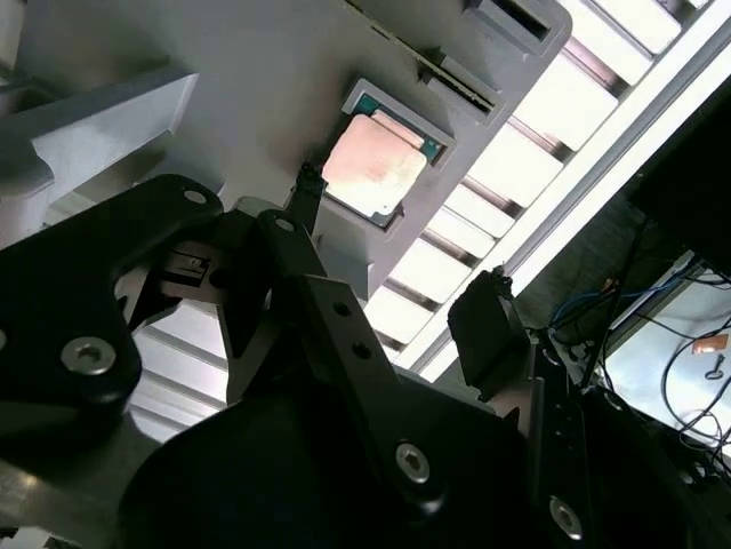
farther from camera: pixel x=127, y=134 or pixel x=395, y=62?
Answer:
pixel x=395, y=62
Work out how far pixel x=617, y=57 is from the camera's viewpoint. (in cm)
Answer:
22.0 cm
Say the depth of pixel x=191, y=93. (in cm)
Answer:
22.3 cm
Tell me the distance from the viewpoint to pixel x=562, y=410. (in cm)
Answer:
9.3 cm
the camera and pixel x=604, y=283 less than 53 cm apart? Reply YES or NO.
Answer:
NO
